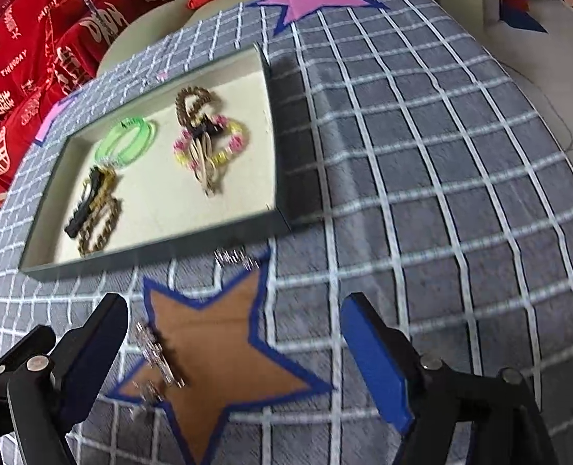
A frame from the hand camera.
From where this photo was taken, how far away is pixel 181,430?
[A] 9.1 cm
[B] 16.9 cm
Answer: B
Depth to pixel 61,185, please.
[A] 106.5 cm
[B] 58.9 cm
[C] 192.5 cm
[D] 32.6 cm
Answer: D
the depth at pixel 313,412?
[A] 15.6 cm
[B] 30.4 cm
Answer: A
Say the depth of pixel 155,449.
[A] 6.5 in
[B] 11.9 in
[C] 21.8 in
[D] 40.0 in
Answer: A
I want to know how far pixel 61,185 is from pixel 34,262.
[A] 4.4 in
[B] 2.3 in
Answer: A
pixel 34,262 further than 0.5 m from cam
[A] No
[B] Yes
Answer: A
